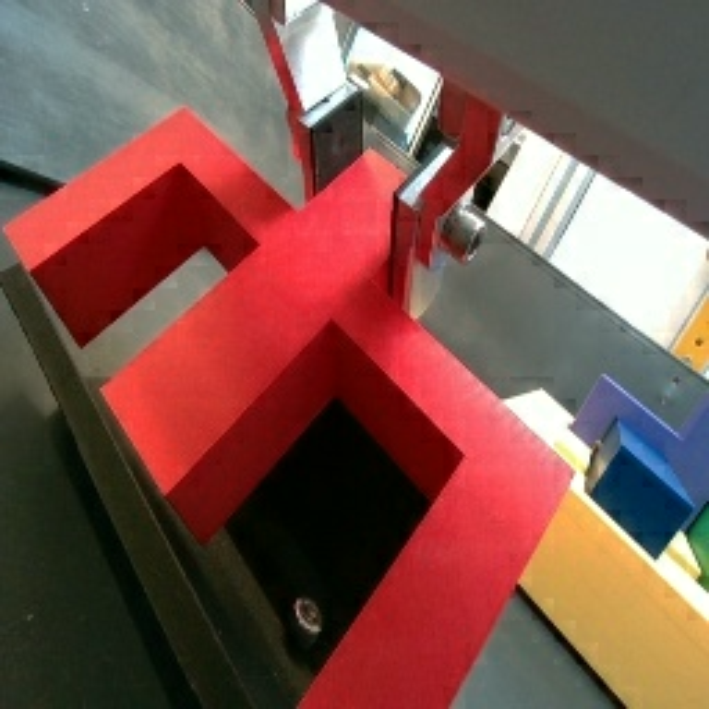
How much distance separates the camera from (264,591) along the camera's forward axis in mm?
133

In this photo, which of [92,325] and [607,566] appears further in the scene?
[607,566]

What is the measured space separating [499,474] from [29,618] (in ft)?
0.364

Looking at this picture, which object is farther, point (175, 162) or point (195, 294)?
point (195, 294)

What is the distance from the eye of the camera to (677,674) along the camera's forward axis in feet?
0.652

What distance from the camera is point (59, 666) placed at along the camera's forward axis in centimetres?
9.6

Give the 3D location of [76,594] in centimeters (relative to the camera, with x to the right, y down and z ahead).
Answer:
(-6.8, 4.6, 10.8)

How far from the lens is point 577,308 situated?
508 millimetres

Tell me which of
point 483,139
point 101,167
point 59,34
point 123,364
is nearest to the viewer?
point 483,139

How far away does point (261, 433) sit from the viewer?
11.4 cm

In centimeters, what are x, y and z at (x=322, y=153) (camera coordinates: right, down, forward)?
(-0.8, -4.7, 13.5)

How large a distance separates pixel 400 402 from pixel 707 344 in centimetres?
56.2

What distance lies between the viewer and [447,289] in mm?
583

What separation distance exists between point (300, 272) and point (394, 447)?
0.046m

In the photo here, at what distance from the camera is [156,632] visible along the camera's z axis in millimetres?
113

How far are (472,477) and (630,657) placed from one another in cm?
18.0

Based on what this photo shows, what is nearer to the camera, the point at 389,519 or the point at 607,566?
the point at 389,519

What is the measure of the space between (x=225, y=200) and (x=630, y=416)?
0.336 m

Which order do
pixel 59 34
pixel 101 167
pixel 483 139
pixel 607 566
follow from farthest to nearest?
pixel 59 34, pixel 607 566, pixel 101 167, pixel 483 139

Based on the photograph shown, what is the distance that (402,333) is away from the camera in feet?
0.375

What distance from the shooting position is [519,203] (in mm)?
619

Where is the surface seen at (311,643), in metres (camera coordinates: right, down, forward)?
(-0.010, 0.064, 0.126)

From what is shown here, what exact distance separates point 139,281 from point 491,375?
473mm
